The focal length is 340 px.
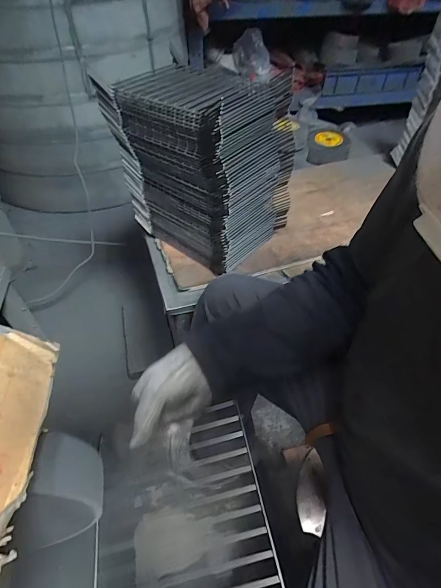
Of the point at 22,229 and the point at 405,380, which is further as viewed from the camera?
the point at 22,229

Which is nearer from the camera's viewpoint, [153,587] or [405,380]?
[405,380]

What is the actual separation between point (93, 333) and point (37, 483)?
0.96m

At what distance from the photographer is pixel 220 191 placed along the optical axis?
23.89 inches

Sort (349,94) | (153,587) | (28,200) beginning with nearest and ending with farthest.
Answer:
1. (153,587)
2. (28,200)
3. (349,94)

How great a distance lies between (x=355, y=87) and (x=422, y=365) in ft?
8.10

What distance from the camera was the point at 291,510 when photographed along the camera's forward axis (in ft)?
2.74

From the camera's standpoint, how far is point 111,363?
1181 millimetres

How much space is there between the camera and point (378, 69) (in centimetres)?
223.3

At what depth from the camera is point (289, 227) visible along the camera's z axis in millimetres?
862

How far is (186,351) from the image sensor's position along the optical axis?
42.8 cm

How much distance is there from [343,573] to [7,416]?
409mm

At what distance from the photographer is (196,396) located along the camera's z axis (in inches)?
16.41

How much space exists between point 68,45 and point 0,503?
1.43 m

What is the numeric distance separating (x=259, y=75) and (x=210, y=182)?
151.8cm

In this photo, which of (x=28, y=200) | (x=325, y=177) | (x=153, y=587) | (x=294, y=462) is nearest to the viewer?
(x=153, y=587)

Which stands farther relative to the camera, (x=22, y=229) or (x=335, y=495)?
(x=22, y=229)

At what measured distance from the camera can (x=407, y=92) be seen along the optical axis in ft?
7.39

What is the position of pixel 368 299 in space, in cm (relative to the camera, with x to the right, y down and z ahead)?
(17.9, 0.6, 41.6)

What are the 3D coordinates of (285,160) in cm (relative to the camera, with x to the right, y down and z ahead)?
(13.6, -28.0, 72.5)

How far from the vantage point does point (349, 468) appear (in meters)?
0.43

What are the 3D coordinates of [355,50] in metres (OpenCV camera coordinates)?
(0.852, -1.541, 2.179)

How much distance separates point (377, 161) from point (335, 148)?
14.0 cm
